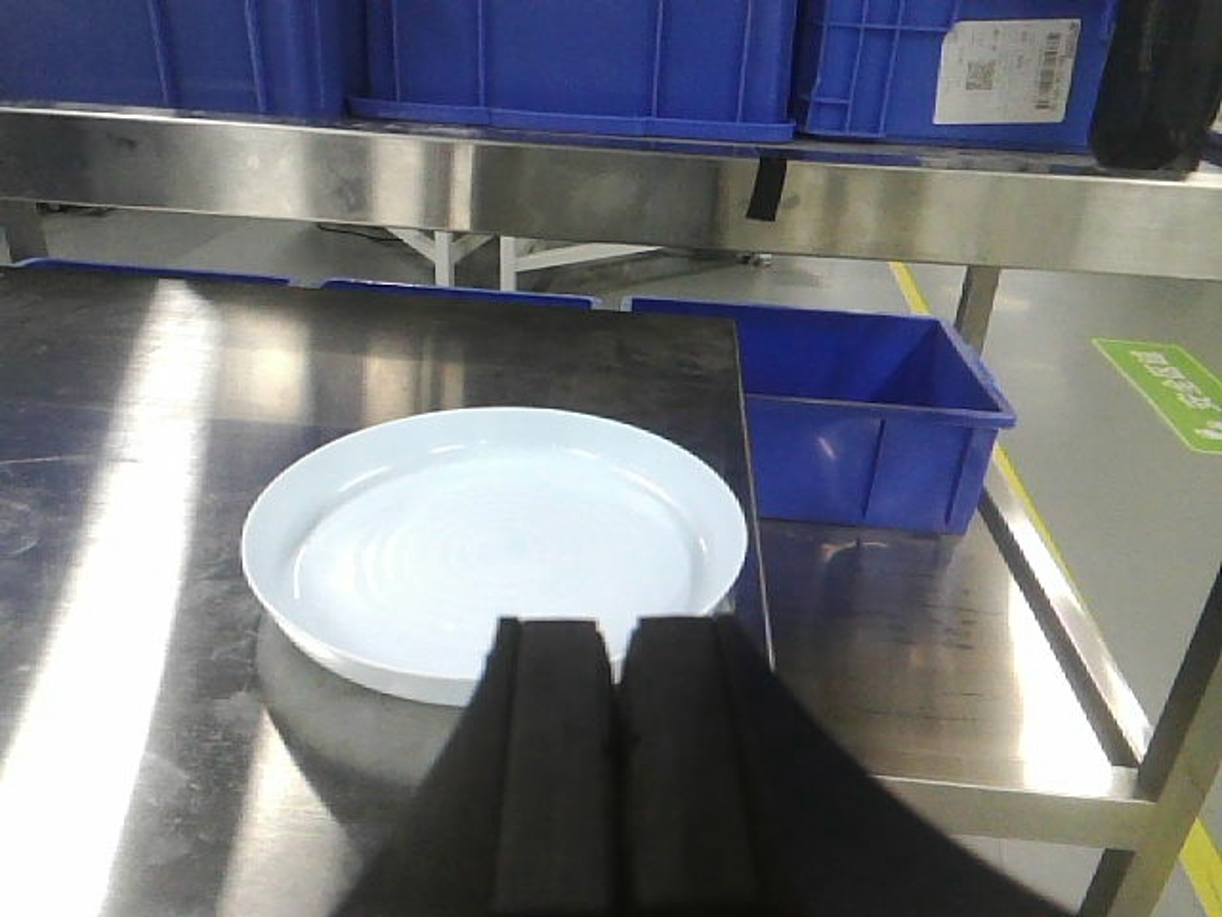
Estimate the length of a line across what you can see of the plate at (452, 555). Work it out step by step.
Physical span: about 17.4 cm
Edge pixels: (265, 604), (725, 485)
Span in pixels = sqrt((725 - 265)^2 + (604 - 485)^2) = 475 px
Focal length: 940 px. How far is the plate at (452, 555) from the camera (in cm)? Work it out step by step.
Distance from the camera = focal length * physical span / span in pixels = 940 * 17.4 / 475 = 34.4 cm
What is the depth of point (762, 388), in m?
1.318
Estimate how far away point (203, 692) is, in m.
0.291
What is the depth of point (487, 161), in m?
0.586
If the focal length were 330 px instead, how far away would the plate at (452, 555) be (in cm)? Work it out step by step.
Distance from the camera = focal length * physical span / span in pixels = 330 * 17.4 / 475 = 12.1 cm
